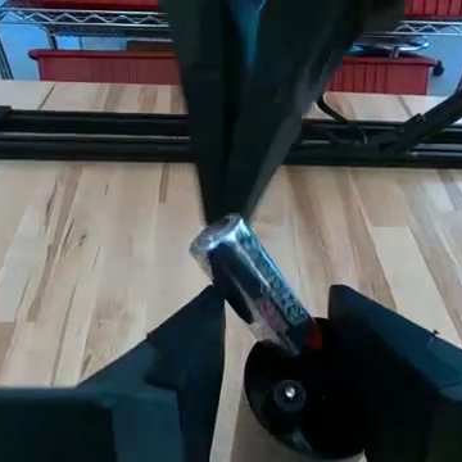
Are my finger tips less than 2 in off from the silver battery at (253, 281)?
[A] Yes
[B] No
[A]
